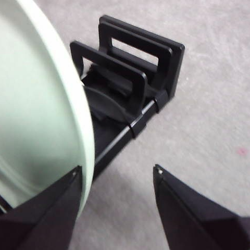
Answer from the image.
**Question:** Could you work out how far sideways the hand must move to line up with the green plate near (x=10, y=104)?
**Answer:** 7.9 cm left.

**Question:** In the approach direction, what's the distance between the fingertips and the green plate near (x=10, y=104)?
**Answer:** 6.1 cm.

